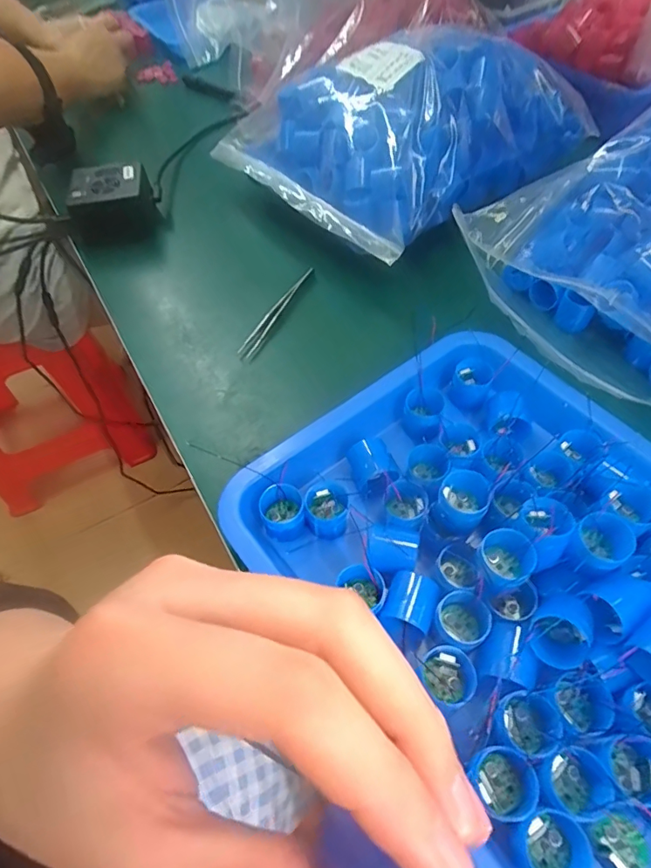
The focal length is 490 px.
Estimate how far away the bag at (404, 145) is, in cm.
52.6
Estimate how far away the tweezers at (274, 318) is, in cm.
46.9
